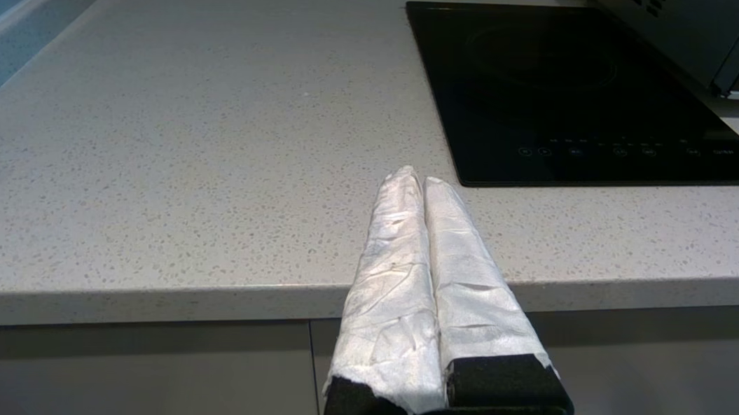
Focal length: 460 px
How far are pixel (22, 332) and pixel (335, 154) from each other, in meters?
0.278 m
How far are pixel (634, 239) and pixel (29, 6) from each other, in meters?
0.697 m
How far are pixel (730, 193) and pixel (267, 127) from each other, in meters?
0.435 m
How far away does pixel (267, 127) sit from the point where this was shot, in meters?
0.448 m
